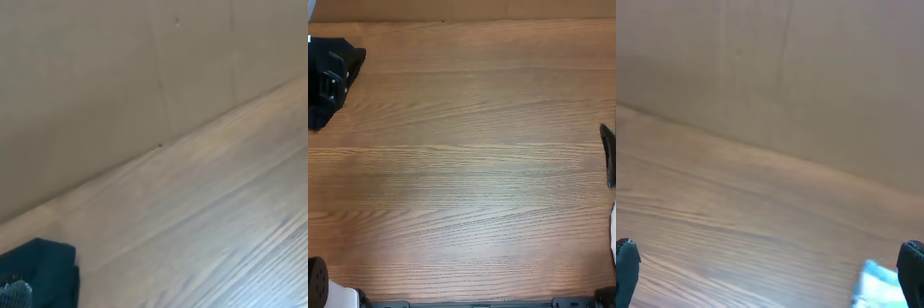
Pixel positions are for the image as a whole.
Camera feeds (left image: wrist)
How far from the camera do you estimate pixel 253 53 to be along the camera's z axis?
698mm

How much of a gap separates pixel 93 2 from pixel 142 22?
0.08 meters

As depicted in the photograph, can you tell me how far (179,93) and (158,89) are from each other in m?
0.05

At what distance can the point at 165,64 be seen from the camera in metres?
0.63

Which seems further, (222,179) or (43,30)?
(222,179)

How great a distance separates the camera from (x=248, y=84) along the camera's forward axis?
0.76 m

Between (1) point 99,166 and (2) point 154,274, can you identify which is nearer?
(2) point 154,274

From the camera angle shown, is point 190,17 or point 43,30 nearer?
point 43,30

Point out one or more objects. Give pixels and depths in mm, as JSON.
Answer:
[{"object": "cardboard wall", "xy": [68, 60], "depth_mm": 557}]

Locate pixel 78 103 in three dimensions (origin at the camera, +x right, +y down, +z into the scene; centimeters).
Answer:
(-11.2, -7.7, 61.6)

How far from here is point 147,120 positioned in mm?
707

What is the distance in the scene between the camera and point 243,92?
2.515 feet

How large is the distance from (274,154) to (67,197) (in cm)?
39.1

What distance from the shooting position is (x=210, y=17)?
60.2 centimetres

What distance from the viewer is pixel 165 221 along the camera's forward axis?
26.36 inches

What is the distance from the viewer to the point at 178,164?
0.73 meters

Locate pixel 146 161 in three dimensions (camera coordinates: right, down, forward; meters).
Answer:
(-0.012, 0.015, 0.752)

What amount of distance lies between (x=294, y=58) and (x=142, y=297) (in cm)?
53.8
